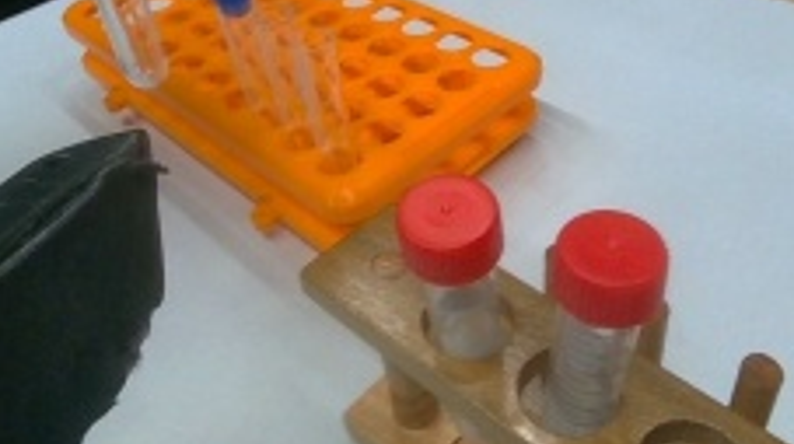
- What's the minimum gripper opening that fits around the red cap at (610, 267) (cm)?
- 2.0 cm
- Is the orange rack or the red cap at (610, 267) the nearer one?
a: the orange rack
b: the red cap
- b: the red cap
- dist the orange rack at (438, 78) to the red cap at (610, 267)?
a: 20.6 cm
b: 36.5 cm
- a: 20.6 cm
